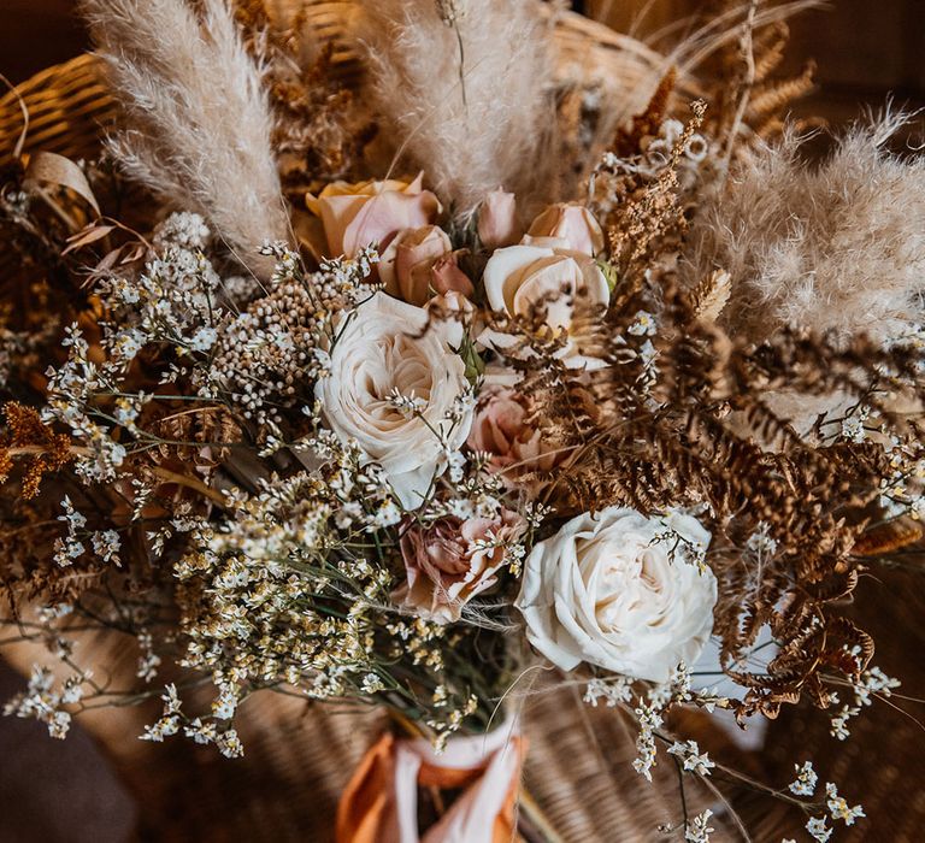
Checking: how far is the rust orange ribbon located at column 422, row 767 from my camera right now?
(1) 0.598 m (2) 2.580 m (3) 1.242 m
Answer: 1
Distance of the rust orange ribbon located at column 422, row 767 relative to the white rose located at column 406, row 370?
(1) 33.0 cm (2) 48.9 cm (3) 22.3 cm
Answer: 3
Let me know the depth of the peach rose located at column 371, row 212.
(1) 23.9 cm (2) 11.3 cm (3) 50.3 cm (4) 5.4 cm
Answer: 3
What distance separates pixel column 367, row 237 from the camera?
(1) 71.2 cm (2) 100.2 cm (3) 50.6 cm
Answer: 3
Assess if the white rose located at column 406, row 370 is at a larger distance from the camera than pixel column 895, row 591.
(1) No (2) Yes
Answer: 1
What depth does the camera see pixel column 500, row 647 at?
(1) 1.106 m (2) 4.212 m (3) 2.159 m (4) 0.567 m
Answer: 4
